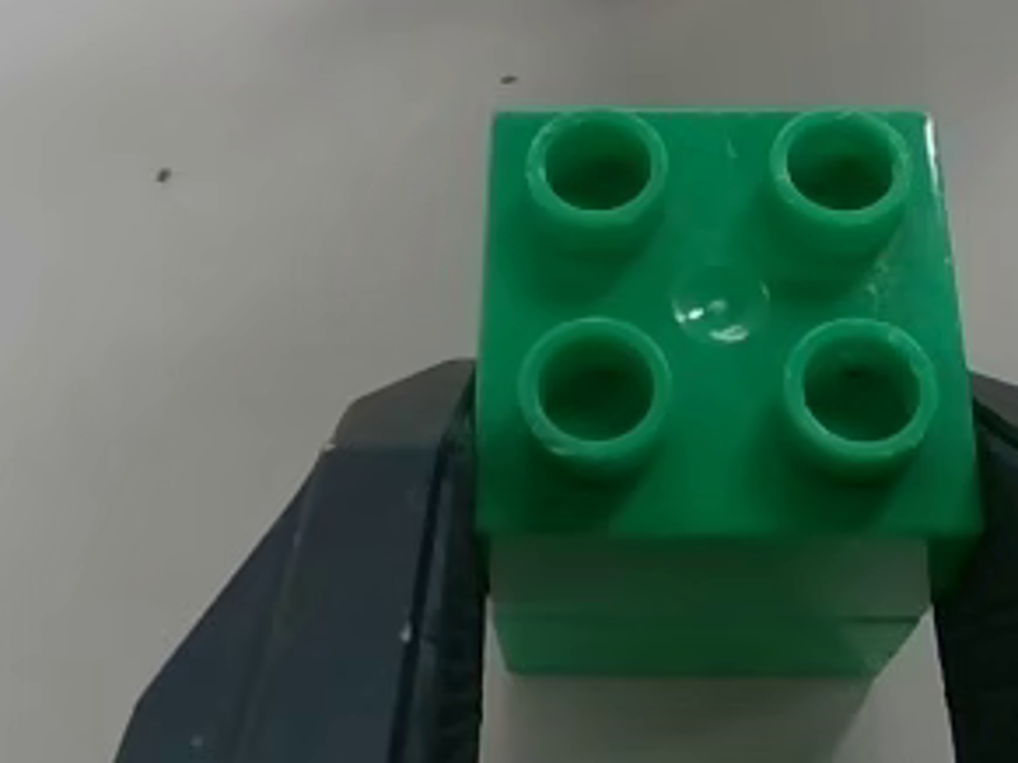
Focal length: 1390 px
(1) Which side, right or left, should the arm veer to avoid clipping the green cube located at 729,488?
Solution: left
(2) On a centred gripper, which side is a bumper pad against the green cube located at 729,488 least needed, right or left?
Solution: left
